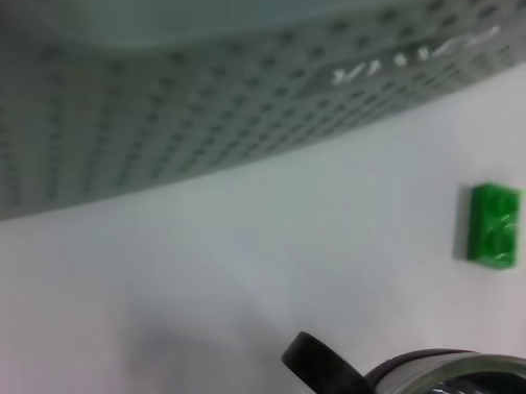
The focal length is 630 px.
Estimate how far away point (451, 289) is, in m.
0.260
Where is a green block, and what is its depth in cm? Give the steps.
Position in the image: (495, 208)
Edge pixels: (491, 267), (496, 184)
Size in the image = √((496 − 491)² + (267 − 184)²) = 83 px
True size ≈ 3.3 cm
Depth = focal length × true size ÷ size in the image = 630 × 3.3 ÷ 83 = 25.0 cm
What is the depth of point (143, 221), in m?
0.240
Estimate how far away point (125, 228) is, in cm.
23.8
